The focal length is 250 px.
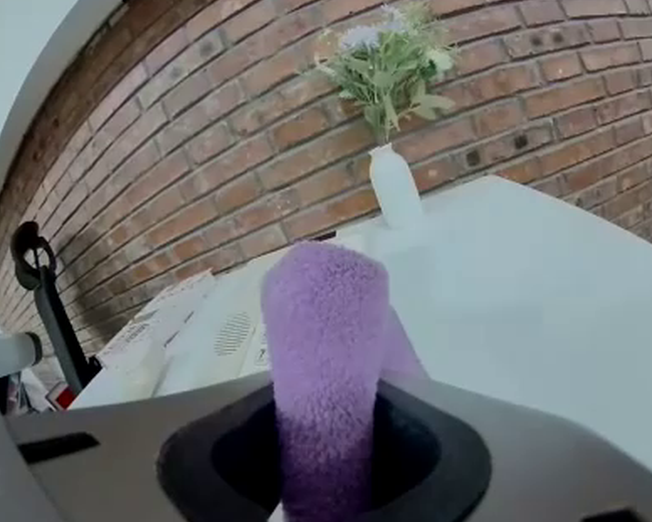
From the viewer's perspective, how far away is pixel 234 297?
1.427ft

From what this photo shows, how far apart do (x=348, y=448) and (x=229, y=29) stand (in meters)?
0.61

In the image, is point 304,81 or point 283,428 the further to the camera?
point 304,81

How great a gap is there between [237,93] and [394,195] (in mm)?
360

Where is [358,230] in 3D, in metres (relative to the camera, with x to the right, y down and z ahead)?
(0.061, -0.056, 0.464)

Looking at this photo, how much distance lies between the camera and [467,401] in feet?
0.22

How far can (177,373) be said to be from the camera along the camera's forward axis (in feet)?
0.94

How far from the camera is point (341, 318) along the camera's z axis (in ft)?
0.23

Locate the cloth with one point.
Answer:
[323,366]

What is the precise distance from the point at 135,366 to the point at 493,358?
372 millimetres

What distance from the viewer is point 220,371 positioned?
199mm

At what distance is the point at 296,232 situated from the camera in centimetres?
53.2

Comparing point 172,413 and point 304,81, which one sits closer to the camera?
point 172,413

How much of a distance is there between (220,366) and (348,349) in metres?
0.18

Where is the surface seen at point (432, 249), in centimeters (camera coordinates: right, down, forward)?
(13.0, -1.3, 29.3)

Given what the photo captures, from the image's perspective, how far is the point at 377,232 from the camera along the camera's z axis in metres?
0.42

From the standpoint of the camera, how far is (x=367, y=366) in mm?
70
